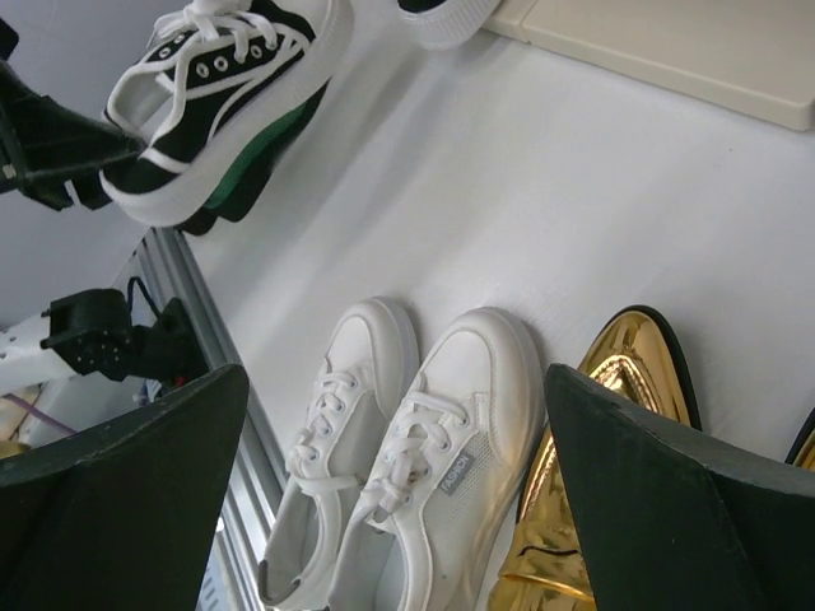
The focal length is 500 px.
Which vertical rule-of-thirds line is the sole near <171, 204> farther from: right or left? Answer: right
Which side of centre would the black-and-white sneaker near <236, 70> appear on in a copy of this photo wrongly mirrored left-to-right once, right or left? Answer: right
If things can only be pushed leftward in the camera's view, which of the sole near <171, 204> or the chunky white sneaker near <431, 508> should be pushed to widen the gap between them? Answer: the sole
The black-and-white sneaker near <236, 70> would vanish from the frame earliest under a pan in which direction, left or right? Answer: right
